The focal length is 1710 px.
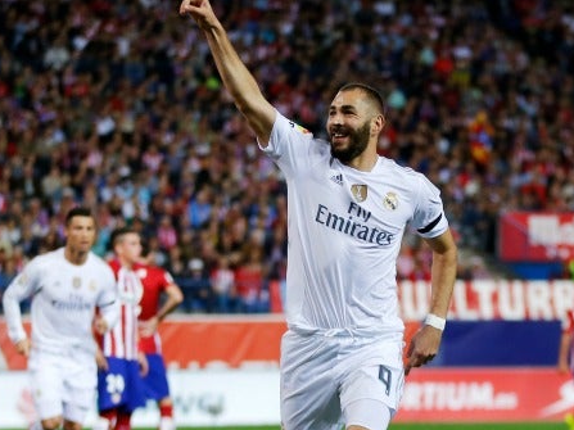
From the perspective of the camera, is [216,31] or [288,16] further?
[288,16]

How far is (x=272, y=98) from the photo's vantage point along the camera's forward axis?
1419 inches

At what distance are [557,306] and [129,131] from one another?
876 cm

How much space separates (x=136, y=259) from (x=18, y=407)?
8763 mm

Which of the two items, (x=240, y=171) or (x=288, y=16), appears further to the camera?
(x=288, y=16)

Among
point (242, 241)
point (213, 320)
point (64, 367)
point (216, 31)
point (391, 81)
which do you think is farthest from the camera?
point (391, 81)

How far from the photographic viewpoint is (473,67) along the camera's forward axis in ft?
130

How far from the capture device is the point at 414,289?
2956 centimetres

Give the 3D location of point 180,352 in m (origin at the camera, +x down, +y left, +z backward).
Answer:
(2.05, 1.59, -25.47)

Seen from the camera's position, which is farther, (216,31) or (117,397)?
(117,397)

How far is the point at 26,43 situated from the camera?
34425 mm

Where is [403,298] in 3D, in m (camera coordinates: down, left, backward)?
(1.42, -1.99, -29.22)

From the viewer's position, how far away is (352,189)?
8745 millimetres

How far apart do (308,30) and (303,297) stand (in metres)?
30.6

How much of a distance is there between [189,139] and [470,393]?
8.81 metres

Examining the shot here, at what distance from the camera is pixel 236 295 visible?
28.0 meters

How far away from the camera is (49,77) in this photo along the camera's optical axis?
3353cm

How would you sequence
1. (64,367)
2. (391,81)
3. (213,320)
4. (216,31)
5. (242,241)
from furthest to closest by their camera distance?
(391,81), (242,241), (213,320), (64,367), (216,31)

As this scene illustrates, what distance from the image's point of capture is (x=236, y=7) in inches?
1538

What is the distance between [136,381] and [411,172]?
707 centimetres

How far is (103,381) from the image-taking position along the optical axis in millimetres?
15323

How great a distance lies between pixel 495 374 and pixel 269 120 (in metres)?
19.4

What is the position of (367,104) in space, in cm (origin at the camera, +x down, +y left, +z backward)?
(-56, -41, -865)
